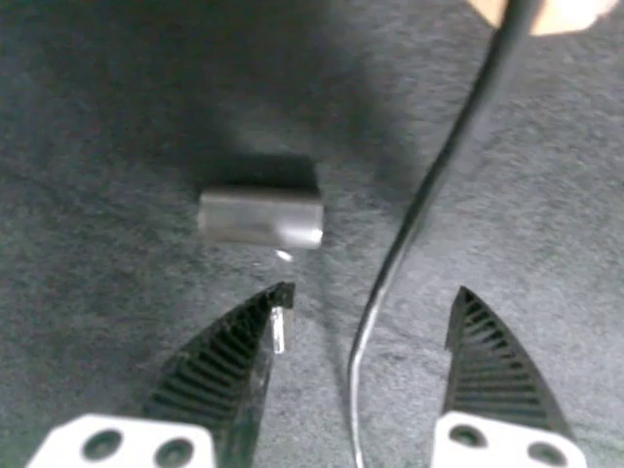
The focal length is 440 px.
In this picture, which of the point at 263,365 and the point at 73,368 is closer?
the point at 263,365

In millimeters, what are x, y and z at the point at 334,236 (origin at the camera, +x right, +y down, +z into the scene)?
(10, 4, 165)

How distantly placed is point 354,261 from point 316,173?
37 millimetres

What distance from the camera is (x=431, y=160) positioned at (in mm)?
156

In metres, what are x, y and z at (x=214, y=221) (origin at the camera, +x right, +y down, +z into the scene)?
(-0.032, -0.002, 0.154)

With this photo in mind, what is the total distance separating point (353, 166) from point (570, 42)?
3.13 inches

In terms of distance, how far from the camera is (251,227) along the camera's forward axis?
0.154 metres

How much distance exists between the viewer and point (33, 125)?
15.5 centimetres

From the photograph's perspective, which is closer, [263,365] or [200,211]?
[263,365]

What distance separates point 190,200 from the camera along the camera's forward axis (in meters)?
0.162

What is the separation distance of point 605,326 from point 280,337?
0.136 metres

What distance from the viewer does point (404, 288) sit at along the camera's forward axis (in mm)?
172

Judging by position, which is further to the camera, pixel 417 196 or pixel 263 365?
pixel 417 196

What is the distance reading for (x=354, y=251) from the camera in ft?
0.549

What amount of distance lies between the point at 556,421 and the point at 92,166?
0.157m

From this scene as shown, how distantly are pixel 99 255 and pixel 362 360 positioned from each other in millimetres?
111

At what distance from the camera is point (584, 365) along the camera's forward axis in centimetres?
18.1

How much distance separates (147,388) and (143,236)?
90 mm

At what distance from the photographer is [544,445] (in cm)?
7.3

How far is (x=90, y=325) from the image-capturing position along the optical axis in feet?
0.588

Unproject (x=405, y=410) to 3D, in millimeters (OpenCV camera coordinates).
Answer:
(41, 78, 189)
